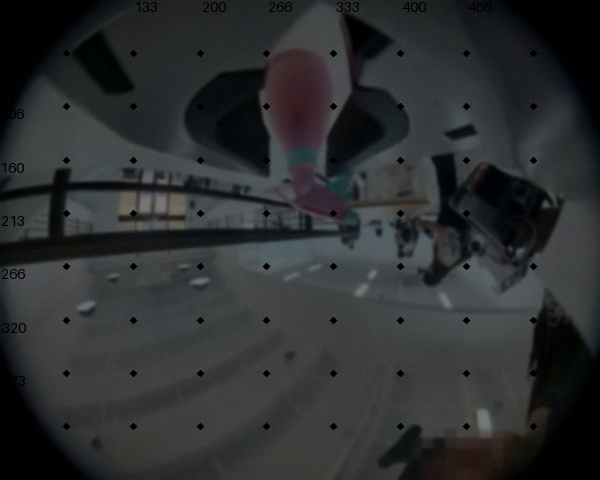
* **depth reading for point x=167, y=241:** 0.41 meters
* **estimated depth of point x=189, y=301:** 4.05 meters
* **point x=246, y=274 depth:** 4.60 meters
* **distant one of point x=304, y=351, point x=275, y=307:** Point x=275, y=307
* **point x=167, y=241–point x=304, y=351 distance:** 3.64 meters
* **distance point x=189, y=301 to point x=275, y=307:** 3.19 meters
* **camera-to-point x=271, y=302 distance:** 3.89 meters
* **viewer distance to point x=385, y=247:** 5.47 meters
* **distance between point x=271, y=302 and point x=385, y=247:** 4.95 meters
